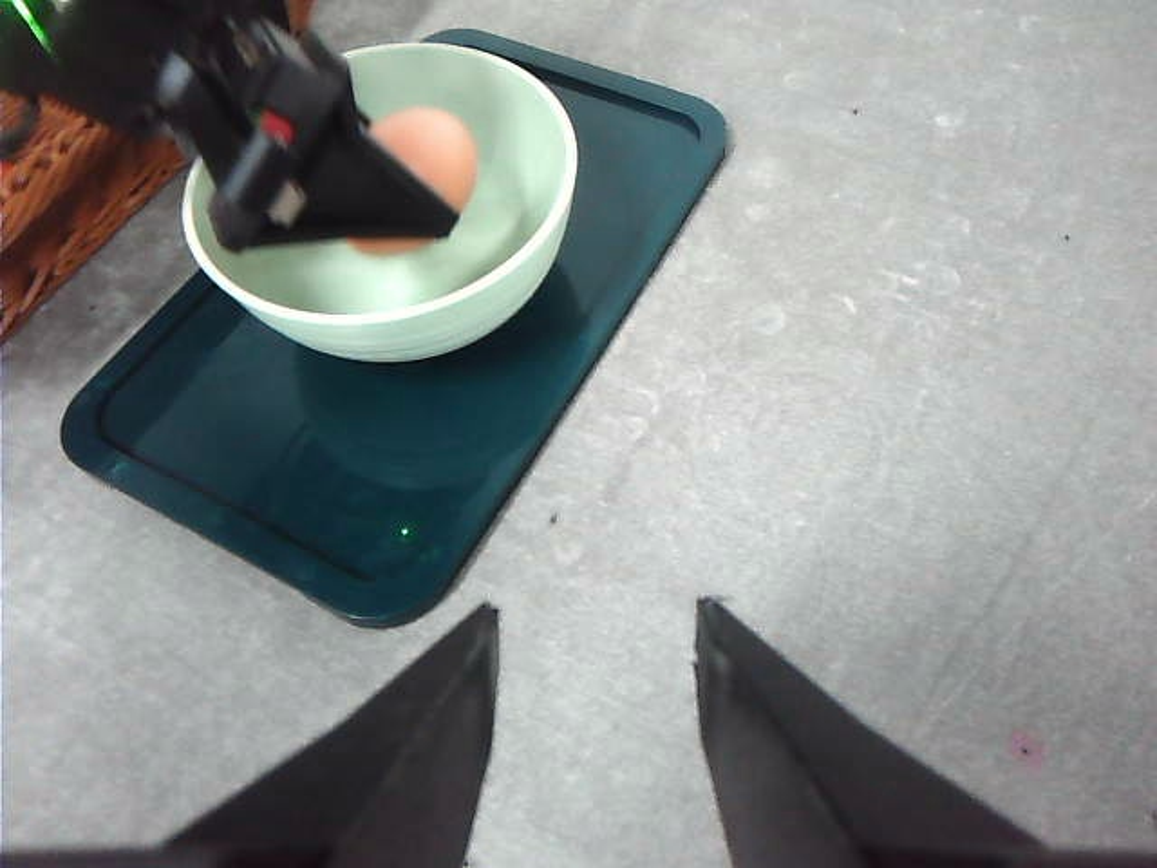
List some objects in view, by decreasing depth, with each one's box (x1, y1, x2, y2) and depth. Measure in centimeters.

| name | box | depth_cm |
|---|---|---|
| brown wicker basket | [0, 0, 313, 342] | 28.8 |
| dark green tray | [61, 31, 725, 626] | 28.3 |
| light green bowl | [183, 43, 577, 362] | 26.5 |

